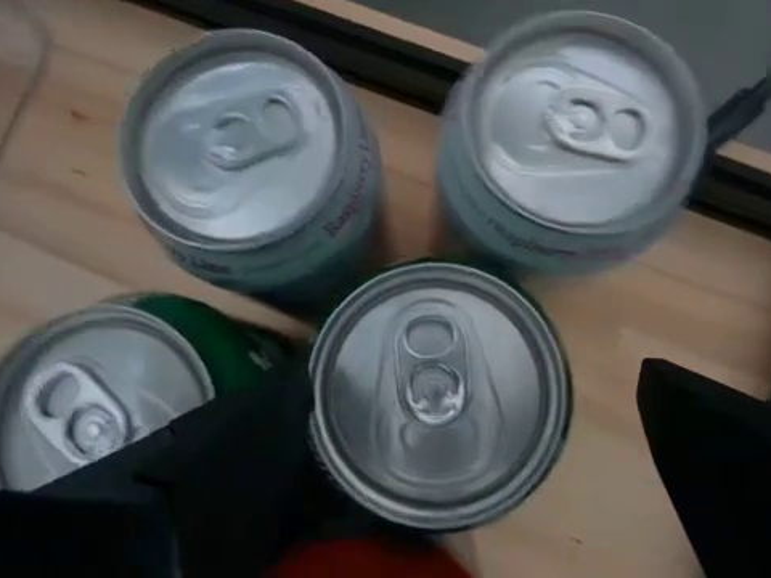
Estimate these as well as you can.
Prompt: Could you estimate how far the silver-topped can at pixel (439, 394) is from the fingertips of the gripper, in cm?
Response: 0.6 cm.

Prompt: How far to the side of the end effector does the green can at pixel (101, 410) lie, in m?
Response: Left: 0.076 m.

